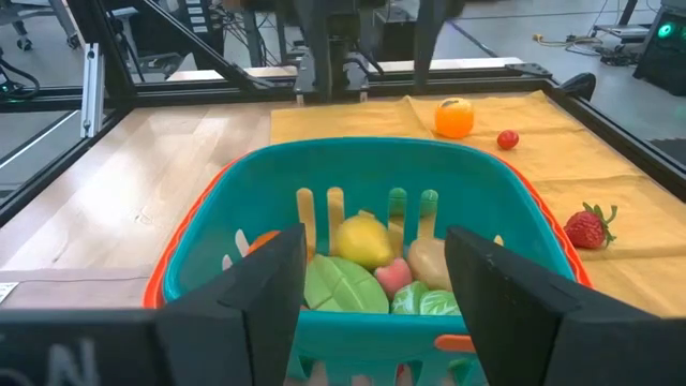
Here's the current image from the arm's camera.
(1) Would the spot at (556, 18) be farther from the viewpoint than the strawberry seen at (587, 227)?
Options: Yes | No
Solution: Yes
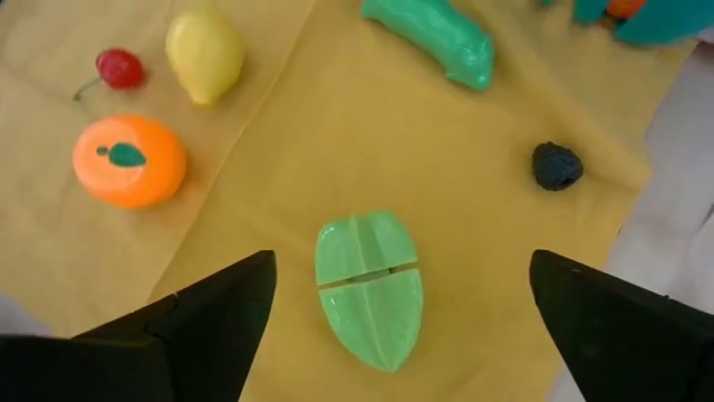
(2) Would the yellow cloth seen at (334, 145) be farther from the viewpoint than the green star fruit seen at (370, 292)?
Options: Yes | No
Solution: Yes
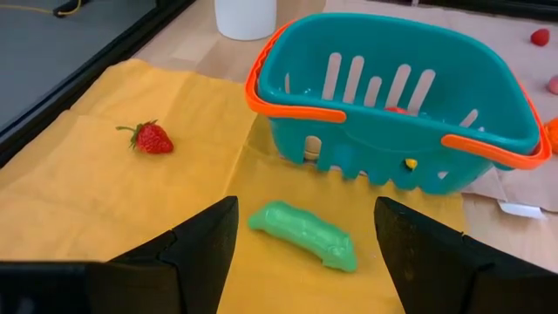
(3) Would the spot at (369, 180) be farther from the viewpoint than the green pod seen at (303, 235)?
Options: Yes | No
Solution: Yes
